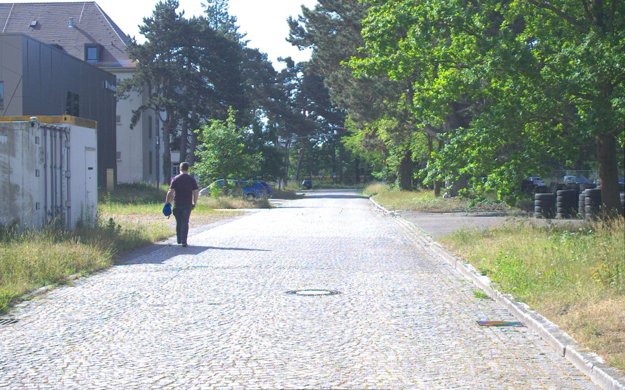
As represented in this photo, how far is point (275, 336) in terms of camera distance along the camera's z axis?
10.8 m

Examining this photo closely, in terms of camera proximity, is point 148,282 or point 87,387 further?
point 148,282

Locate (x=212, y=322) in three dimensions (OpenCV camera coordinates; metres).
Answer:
(-1.04, 1.39, 11.83)

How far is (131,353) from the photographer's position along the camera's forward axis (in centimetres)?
986

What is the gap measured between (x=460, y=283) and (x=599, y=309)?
5419mm

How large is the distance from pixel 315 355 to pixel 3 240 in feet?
39.2

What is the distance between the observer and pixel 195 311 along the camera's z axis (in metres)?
12.9

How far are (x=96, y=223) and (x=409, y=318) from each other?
14.2 meters

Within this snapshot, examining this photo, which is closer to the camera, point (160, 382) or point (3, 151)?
point (160, 382)

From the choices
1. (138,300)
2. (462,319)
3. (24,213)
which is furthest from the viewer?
(24,213)

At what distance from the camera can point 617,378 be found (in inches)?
323

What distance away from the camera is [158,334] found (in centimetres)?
1107

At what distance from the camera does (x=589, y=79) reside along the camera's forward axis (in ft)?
70.1

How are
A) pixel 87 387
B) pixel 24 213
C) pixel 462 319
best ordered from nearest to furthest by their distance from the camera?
pixel 87 387
pixel 462 319
pixel 24 213

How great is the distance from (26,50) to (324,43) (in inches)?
926

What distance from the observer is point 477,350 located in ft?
32.9

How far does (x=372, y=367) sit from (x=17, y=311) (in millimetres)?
5715

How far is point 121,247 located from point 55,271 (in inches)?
197

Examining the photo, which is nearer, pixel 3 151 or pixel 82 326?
pixel 82 326

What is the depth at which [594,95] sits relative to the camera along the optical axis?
78.9ft

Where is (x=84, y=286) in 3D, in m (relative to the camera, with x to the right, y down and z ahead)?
(-3.20, 1.34, 15.76)

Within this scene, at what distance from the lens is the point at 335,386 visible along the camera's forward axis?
26.9ft

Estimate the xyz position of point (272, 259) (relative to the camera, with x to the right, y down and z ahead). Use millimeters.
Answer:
(-686, 1225, 20181)
